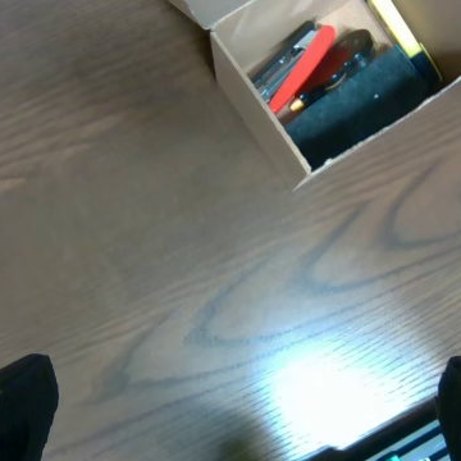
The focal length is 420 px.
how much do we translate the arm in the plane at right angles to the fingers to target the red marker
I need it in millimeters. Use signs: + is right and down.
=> 74, -58
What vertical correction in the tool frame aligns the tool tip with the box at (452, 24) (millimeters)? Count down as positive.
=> -75
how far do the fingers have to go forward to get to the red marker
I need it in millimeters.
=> 363
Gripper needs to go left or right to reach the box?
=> right
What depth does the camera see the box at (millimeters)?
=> 345
